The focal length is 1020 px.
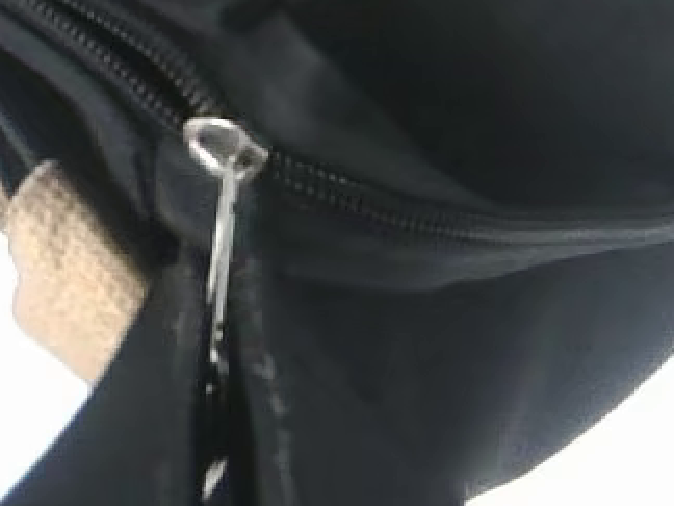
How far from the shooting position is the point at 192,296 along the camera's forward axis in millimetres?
109

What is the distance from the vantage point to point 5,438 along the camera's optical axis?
40.9 centimetres

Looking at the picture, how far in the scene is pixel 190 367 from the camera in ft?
0.31

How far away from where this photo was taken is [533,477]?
12.15 inches

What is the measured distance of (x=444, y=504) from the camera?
78mm

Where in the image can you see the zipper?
(396, 203)

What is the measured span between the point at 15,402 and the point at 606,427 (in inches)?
8.93

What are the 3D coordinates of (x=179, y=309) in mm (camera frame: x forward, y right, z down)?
(106, -16, 6)

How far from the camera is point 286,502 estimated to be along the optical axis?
7.6cm

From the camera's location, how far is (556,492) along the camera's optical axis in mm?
306

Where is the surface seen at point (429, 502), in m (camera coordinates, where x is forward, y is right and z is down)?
(0.078, 0.007, 0.018)

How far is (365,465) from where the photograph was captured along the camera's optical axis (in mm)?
82

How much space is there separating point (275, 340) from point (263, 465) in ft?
0.07
